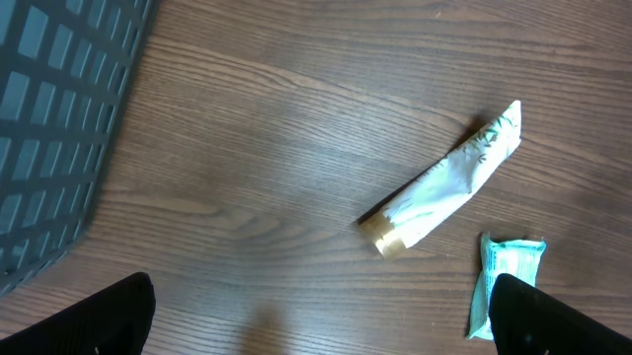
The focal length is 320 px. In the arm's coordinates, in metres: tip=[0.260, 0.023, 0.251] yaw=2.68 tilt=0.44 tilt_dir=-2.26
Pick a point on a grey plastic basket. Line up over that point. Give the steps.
Grey plastic basket: pixel (71, 39)
Going straight down, the gripper lands at: (291, 203)
Gap right in the picture ≈ -0.150 m
Gap up in the picture ≈ 0.122 m
Picture right, in the arm's axes = (cos(yaw), sin(yaw)) = (cos(2.68), sin(2.68)) = (-0.895, 0.445)
Picture up, in the arm's axes = (-sin(yaw), cos(yaw)) = (-0.445, -0.895)
Move = gap right × picture right + gap up × picture up = -0.150 × (-0.895, 0.445) + 0.122 × (-0.445, -0.895) = (0.080, -0.176) m
Goal = tip + move = (0.260, 0.023) + (0.080, -0.176) = (0.340, -0.153) m
Length of the move = √(0.080² + (-0.176)²) = 0.193 m
Lined up before moving (within 0.02 m)? 0.193 ≥ 0.02, so no
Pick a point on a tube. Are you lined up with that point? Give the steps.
Tube: pixel (444, 187)
Going straight down, the gripper lands at: (291, 203)
Gap right in the picture ≈ 0.161 m
Gap up in the picture ≈ 0.020 m
Picture right, in the arm's axes = (cos(yaw), sin(yaw)) = (cos(2.68), sin(2.68)) = (-0.895, 0.445)
Picture up, in the arm's axes = (-sin(yaw), cos(yaw)) = (-0.445, -0.895)
Move = gap right × picture right + gap up × picture up = 0.161 × (-0.895, 0.445) + 0.020 × (-0.445, -0.895) = (-0.153, 0.054) m
Goal = tip + move = (0.260, 0.023) + (-0.153, 0.054) = (0.107, 0.077) m
Length of the move = √((-0.153)² + 0.054²) = 0.162 m
Lined up (within 0.02 m)? 0.162 ≥ 0.02, so no
